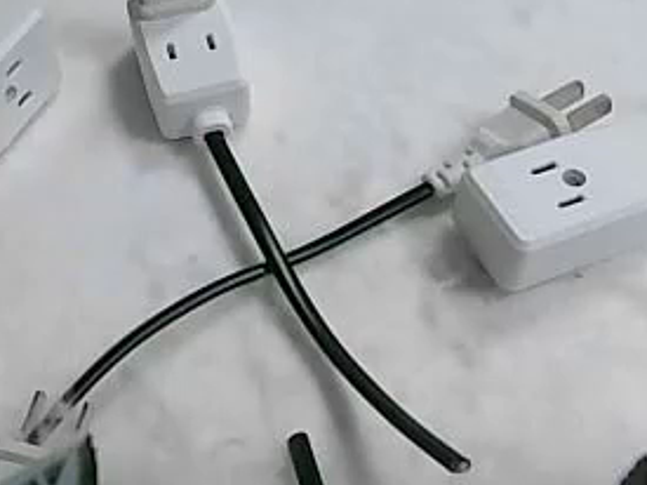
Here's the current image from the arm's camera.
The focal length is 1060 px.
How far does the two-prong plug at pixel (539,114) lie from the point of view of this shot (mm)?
Around 296 mm.
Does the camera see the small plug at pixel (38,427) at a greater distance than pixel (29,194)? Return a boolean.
False
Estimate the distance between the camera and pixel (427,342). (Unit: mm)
The depth is 266 mm.
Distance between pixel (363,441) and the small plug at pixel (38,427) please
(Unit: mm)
Around 77 mm, point to point.
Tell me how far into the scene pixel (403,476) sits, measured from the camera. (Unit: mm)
245 mm, roughly.
